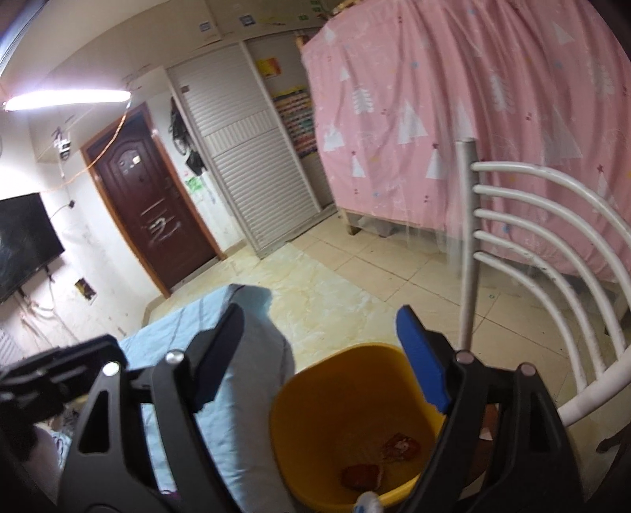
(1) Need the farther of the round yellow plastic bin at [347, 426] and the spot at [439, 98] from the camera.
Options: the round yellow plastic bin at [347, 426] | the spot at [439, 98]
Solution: the spot at [439, 98]
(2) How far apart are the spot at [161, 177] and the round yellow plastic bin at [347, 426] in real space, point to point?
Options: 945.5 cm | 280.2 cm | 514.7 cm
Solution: 280.2 cm
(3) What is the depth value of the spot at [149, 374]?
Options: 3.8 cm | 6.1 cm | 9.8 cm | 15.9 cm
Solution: 6.1 cm
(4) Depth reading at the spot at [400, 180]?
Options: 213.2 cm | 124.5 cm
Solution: 124.5 cm
